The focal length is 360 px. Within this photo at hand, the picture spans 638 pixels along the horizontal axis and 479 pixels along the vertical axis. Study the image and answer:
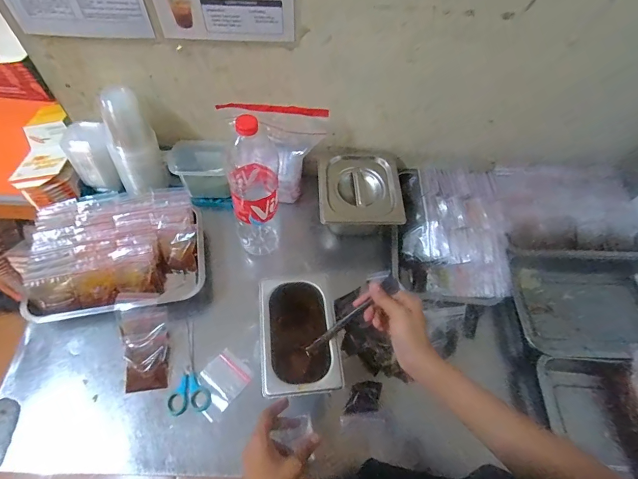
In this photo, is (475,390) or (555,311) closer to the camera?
(475,390)

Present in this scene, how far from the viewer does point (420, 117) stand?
71.8 cm

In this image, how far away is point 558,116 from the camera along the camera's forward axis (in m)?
0.751

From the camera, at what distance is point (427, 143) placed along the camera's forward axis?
760 millimetres

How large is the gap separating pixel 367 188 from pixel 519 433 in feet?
1.569

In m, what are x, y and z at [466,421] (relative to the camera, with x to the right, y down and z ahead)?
(0.175, 0.216, 0.437)

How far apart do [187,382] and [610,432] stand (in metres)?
0.697

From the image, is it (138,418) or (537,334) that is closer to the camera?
(138,418)

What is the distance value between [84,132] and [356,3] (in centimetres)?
54.6

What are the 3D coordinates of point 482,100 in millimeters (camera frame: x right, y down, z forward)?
(302, -256, 680)

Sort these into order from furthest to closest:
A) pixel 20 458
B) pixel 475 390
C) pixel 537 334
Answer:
1. pixel 537 334
2. pixel 20 458
3. pixel 475 390

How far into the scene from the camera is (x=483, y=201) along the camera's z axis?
78.3 centimetres

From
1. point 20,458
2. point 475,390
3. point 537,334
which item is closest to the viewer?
point 475,390

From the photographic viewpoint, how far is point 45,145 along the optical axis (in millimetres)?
769

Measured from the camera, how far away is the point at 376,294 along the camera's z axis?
1.675ft

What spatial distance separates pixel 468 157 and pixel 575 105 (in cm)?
20.7

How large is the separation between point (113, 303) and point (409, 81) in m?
0.664

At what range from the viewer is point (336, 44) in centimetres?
61.2

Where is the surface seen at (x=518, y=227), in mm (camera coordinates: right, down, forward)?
(414, -26, 769)

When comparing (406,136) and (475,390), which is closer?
(475,390)

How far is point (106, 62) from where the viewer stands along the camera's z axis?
63.2 centimetres

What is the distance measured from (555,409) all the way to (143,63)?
938mm

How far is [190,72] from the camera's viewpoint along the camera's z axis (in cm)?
64.3
